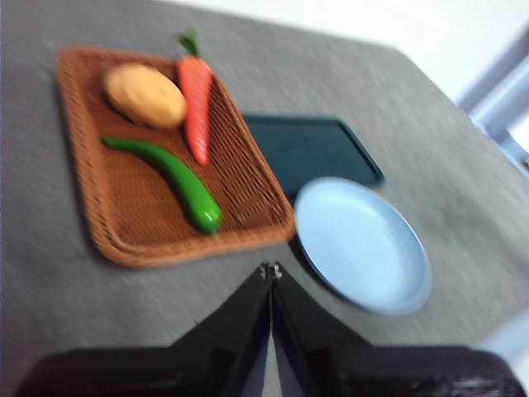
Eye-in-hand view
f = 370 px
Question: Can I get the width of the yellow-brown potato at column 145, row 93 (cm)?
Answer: About 6.4cm.

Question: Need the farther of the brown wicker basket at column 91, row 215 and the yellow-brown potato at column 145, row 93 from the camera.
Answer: The yellow-brown potato is more distant.

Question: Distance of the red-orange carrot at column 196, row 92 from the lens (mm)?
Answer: The depth is 461mm.

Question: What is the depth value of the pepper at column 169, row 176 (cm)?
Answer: It's roughly 40.3cm from the lens.

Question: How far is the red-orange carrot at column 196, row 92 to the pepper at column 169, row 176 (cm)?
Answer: ~12.3cm

